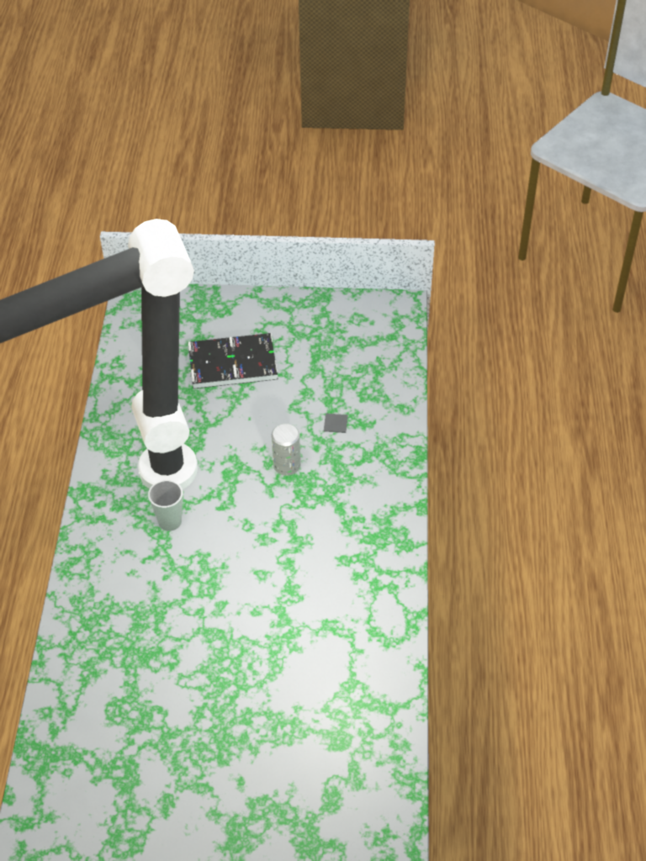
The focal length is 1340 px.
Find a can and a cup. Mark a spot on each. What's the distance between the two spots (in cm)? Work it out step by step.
Can: pixel (286, 449), depth ≈ 311.4 cm
Cup: pixel (166, 504), depth ≈ 310.5 cm
Difference across the image ≈ 30.4 cm
Depth difference = 311.4 − 310.5 = 0.9 cm
Distance = √(difference across the image² + depth difference²) = √(30.4² + 0.9²) = 30.4 cm
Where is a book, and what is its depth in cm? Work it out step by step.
Position in the image: (232, 361)
Edge pixels: (190, 365), (274, 356)
Size in pixels = √((274 − 190)² + (365 − 356)²) = 84 px
True size ≈ 21.6 cm
Depth = focal length × true size / size in pixels = 1340 × 21.6 / 84 = 344.6 cm
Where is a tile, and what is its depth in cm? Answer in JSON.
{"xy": [336, 423], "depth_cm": 329.3}
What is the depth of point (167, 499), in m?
3.09
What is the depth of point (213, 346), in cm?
344.0
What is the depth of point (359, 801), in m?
2.67
